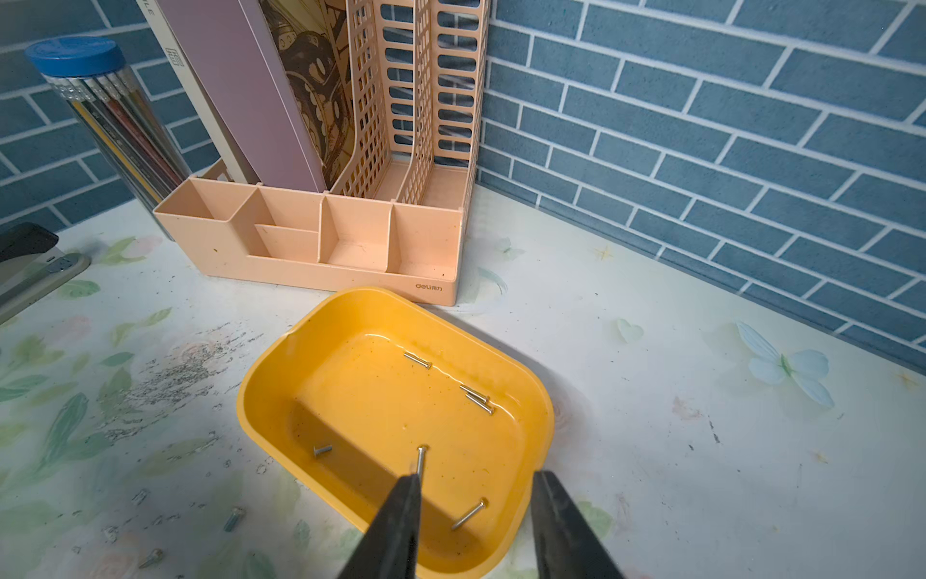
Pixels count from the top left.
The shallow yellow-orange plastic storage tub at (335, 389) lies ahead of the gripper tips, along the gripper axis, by 204 millimeters.
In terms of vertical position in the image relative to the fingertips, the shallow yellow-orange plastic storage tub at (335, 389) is further up.
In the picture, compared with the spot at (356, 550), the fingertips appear higher.
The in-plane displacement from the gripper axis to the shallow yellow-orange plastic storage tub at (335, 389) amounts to 141 millimeters to the left and 144 millimeters down.
